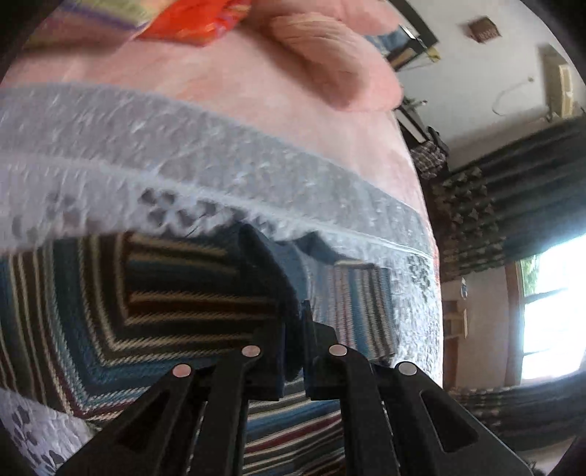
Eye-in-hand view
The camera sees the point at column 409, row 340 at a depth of 478 millimetres.
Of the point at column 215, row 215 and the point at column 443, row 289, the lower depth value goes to the point at column 215, row 215.
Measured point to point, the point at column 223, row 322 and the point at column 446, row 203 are 2572 millimetres apart.
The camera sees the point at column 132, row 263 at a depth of 187 millimetres.
